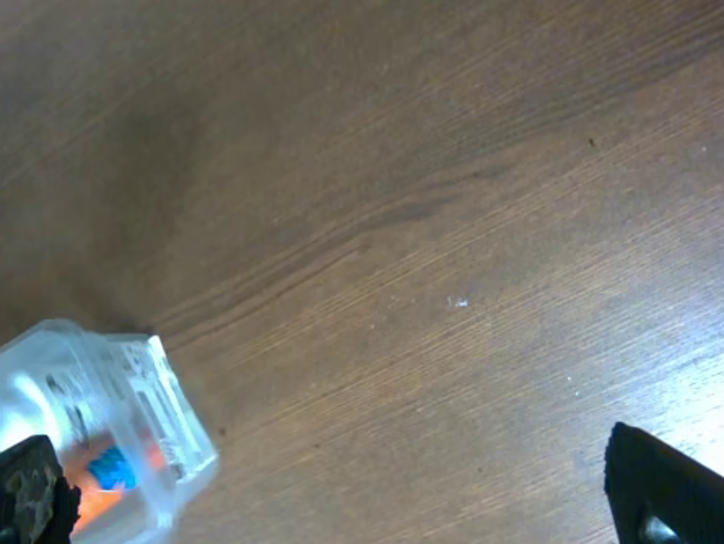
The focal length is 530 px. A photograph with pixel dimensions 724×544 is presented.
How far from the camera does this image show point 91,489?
25.6 cm

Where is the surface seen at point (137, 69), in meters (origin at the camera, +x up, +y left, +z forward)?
(0.145, 0.161, 0.363)

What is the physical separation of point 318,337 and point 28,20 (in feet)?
1.057

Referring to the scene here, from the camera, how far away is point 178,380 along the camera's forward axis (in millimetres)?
360

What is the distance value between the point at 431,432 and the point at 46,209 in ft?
1.040

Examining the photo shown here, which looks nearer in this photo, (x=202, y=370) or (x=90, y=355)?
(x=90, y=355)

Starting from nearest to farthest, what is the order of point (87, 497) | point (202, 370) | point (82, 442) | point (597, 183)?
point (87, 497)
point (82, 442)
point (597, 183)
point (202, 370)

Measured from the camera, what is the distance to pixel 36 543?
0.081m

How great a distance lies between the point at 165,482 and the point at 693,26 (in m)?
0.399

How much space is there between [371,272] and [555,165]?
0.427 ft

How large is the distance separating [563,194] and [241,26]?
23.9cm

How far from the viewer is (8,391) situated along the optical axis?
26.4cm

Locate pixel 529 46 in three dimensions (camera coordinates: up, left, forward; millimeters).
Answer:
(139, -103, 336)

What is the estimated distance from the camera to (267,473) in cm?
35.3

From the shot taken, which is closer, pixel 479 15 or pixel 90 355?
pixel 90 355

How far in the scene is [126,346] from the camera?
312mm

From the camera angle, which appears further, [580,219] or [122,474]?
[580,219]

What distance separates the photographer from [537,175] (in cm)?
33.6

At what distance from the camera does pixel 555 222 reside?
33.5 cm

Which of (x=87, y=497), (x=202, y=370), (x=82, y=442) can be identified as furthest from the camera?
(x=202, y=370)

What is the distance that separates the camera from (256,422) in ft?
1.162

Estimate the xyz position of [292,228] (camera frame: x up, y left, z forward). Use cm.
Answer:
(2.9, 4.7, 35.1)

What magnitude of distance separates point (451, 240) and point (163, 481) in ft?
0.723
